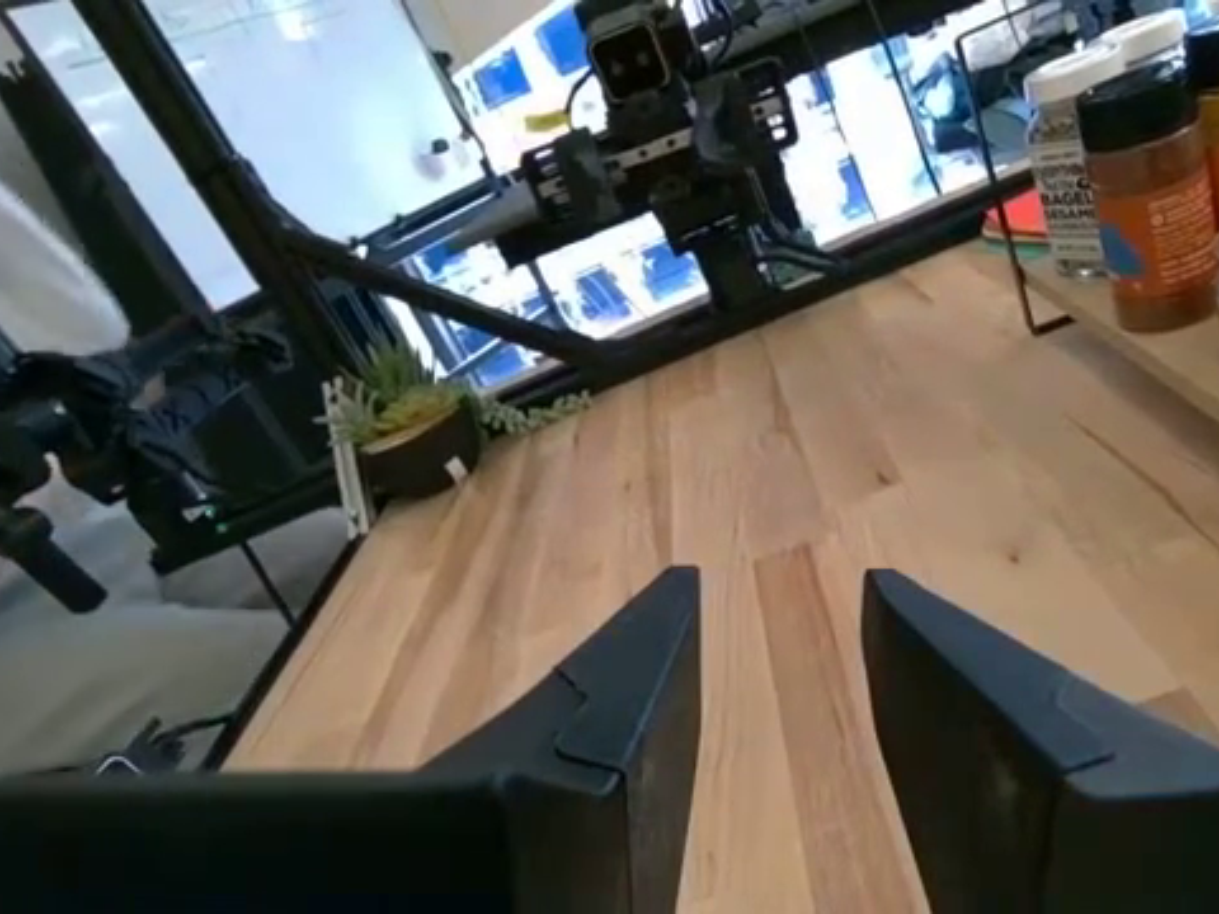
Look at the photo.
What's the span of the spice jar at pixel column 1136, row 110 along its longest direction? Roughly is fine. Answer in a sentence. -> That's around 11 centimetres.
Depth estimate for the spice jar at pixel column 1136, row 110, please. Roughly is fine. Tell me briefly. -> Approximately 32 centimetres.
